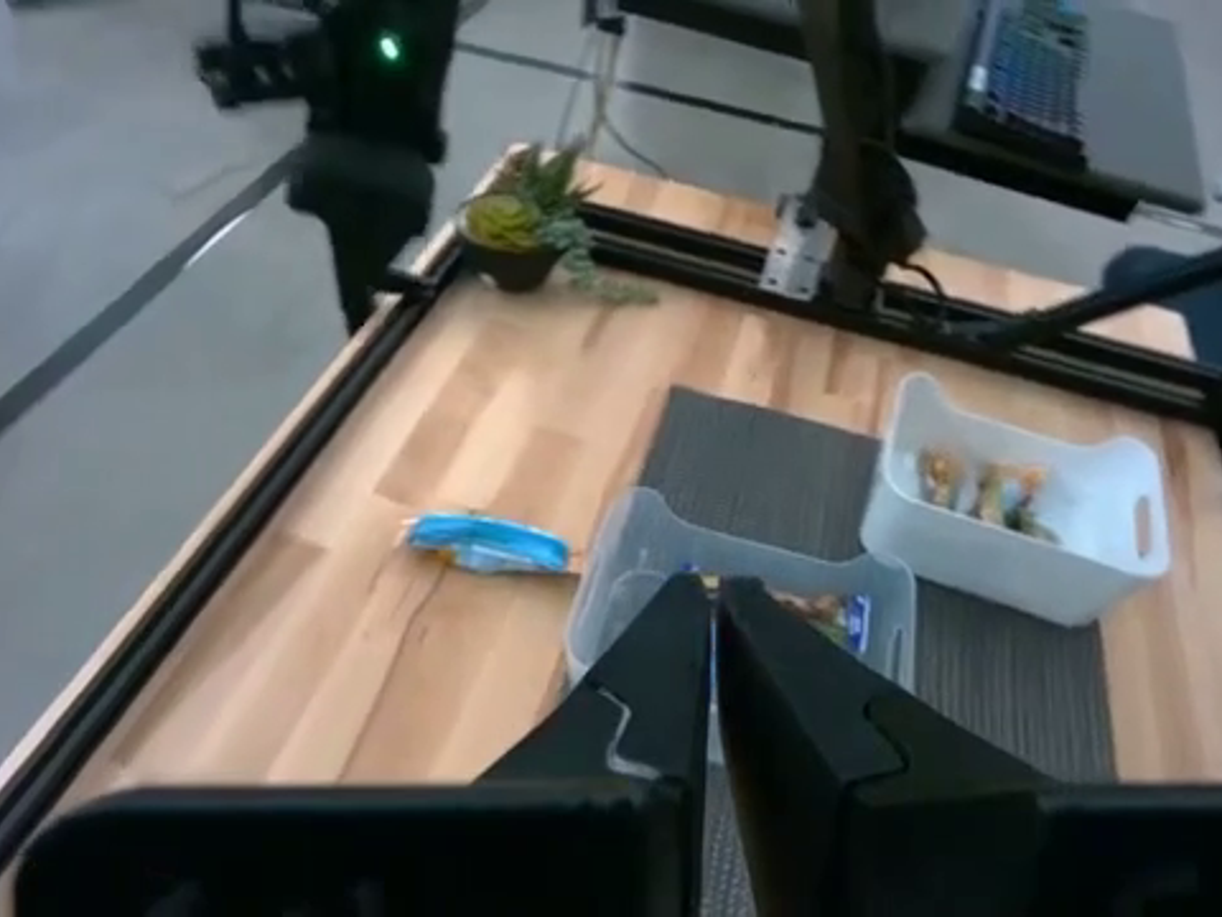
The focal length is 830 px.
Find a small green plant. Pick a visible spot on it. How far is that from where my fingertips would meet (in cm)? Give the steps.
Where the fingertips would meet: pixel (712, 610), depth ≈ 11.0 cm
Small green plant: pixel (535, 179), depth ≈ 74.0 cm
Ahead = object depth - fingertip depth = 74.0 - 11.0 = 63.0 cm
Right of the fingertips ≈ -10.0 cm
Down from the fingertips ≈ -27.6 cm
Total distance = sqrt(ahead^2 + right^2 + down^2) = sqrt(63.0^2 + (-10.0)^2 + (-27.6)^2) = 69.5 cm
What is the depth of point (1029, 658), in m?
0.574
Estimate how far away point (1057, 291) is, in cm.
87.3
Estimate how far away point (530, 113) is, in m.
2.705
